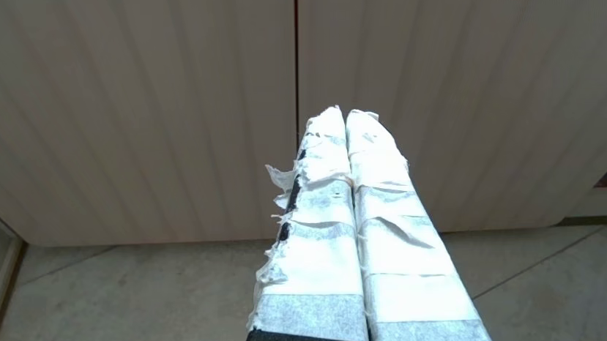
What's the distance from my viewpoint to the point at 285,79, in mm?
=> 452
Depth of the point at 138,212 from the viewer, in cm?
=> 65.1
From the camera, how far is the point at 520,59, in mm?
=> 446
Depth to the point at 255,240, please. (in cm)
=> 79.6
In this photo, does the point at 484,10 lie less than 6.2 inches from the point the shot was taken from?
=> No.
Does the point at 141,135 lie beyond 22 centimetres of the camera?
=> Yes.
